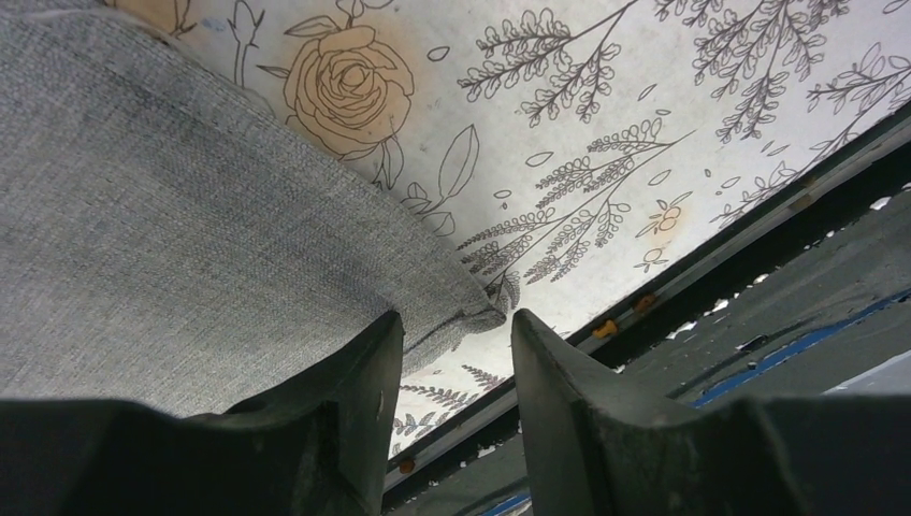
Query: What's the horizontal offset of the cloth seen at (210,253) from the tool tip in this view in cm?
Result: left by 6.4
